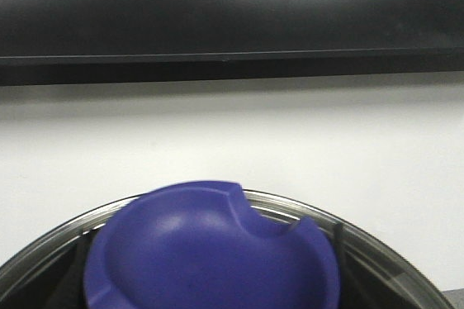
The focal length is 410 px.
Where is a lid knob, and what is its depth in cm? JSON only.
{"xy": [209, 279], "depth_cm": 10.3}
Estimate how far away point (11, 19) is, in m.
0.311
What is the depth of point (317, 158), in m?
0.452
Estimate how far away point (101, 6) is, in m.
0.325
